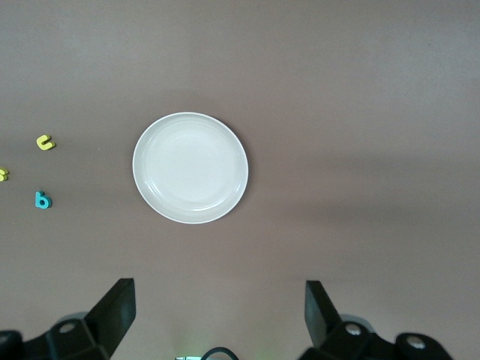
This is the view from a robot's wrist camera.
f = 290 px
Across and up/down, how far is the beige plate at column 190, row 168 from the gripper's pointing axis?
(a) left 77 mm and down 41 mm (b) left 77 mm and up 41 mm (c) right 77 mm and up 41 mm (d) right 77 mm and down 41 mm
b

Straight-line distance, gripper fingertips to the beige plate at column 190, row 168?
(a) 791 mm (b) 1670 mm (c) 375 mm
c

